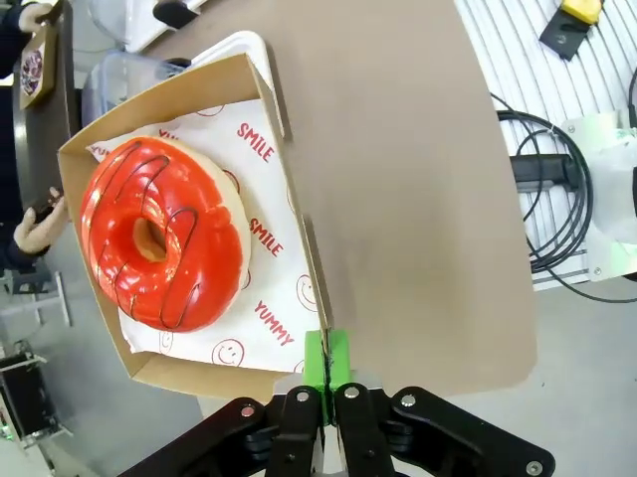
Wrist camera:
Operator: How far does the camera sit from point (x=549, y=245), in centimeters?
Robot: Roughly 43.3 centimeters from the viewpoint.
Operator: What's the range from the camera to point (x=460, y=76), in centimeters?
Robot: It's roughly 35.9 centimeters from the lens.
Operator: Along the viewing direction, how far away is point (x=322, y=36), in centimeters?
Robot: 42.3 centimeters, roughly.
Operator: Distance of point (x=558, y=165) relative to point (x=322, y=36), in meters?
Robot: Best guess: 0.367 meters.
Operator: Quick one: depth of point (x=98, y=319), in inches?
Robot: Maybe 93.6 inches.
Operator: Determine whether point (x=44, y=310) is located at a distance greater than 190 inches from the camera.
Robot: No.
